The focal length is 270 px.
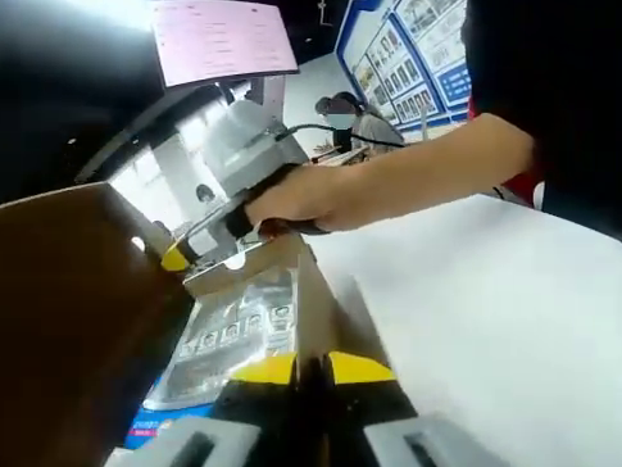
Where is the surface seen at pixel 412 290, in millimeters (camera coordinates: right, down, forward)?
(96, 53, 239)

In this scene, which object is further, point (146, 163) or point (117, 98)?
point (146, 163)

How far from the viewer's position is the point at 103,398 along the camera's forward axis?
11.4cm

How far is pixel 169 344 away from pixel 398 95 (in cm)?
341.4

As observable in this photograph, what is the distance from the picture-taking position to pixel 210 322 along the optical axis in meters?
0.221

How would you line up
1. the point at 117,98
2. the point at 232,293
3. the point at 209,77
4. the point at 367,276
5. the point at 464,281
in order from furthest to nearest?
the point at 117,98 → the point at 209,77 → the point at 367,276 → the point at 232,293 → the point at 464,281

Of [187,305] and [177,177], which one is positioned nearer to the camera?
[187,305]

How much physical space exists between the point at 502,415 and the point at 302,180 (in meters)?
0.223

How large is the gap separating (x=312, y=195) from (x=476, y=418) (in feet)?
0.658

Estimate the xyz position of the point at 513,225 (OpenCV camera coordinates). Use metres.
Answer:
(0.223, -0.010, 0.236)

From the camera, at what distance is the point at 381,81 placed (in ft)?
9.985

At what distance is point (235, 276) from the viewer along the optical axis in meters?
0.272

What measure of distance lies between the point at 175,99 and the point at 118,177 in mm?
1782

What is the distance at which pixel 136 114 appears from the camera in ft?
9.455

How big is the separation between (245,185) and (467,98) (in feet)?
7.428

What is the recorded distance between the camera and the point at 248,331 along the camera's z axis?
18.9 cm

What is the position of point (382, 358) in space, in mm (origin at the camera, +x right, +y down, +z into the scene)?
(53, 92, 180)

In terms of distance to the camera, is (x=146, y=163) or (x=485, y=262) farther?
(x=146, y=163)

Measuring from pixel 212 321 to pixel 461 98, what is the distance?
7.902ft

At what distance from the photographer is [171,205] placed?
155.79 inches

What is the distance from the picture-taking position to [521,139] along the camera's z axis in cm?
21.1

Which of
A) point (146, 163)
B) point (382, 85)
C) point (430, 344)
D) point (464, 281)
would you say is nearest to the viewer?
point (430, 344)

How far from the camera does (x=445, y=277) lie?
0.753 ft
